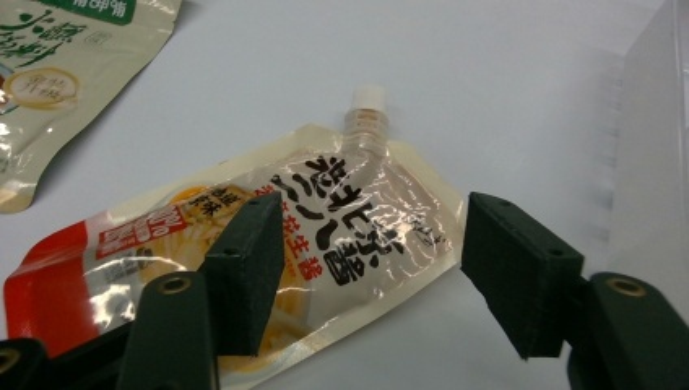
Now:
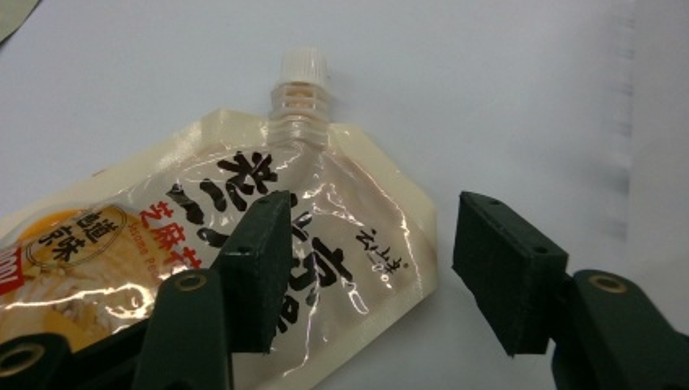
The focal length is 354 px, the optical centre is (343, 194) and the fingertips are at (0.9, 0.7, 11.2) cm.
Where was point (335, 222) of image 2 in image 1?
[390, 210]
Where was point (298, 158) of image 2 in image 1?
[367, 161]
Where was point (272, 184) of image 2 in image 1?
[345, 180]
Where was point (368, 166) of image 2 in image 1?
[415, 172]
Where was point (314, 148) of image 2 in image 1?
[376, 157]
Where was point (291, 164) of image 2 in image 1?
[362, 166]
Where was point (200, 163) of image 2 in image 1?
[293, 162]
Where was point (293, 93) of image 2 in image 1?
[363, 116]
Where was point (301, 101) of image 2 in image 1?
[368, 122]
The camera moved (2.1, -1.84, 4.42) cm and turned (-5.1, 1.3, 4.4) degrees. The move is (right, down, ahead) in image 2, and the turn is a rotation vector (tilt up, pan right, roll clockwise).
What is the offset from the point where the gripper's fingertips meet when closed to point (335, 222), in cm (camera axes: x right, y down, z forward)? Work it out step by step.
Same point in image 1: (390, 210)
Lens distortion: small
Corrected for the turn = (390, 210) rotated by (5.1, -1.3, -4.4) degrees = (382, 175)
Parallax in x = 382 - 335 = 47 px
Pixels from centre = 382 - 343 = 39 px
Depth = (focal length * move right - pixels from centre * move ahead) / parallax = (354 * 2.1 - 39 * 4.42) / 47 = (743.4 - 172.38) / 47 = 571.02 / 47 = 12.1 cm
Right of the camera = (x - centre x) * depth / focal length = (335 - 343) * 12.1 / 354 = -0.3 cm
Down from the camera = (y - centre y) * depth / focal length = (222 - 194) * 12.1 / 354 = 1.0 cm
Offset = (right, down, depth) - fingertips = (-0.3, 1.0, 12.1) - (0.9, 0.7, 11.2) = (-1.2, 0.3, 0.9) cm
Between the fingers? maybe
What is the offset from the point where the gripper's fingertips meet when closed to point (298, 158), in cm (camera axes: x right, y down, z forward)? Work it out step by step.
Same point in image 1: (367, 161)
Lens distortion: small
Corrected for the turn = (367, 161) rotated by (5.1, -1.3, -4.4) degrees = (355, 127)
Parallax in x = 355 - 298 = 57 px
Pixels from centre = 355 - 343 = 12 px
Depth = (focal length * move right - pixels from centre * move ahead) / parallax = (354 * 2.1 - 12 * 4.42) / 57 = (743.4 - 53.04) / 57 = 690.36 / 57 = 12.1 cm
Right of the camera = (x - centre x) * depth / focal length = (298 - 343) * 12.1 / 354 = -1.5 cm
Down from the camera = (y - centre y) * depth / focal length = (158 - 194) * 12.1 / 354 = -1.2 cm
Offset = (right, down, depth) - fingertips = (-1.5, -1.2, 12.1) - (0.9, 0.7, 11.2) = (-2.4, -1.9, 0.9) cm
Between the fingers? maybe
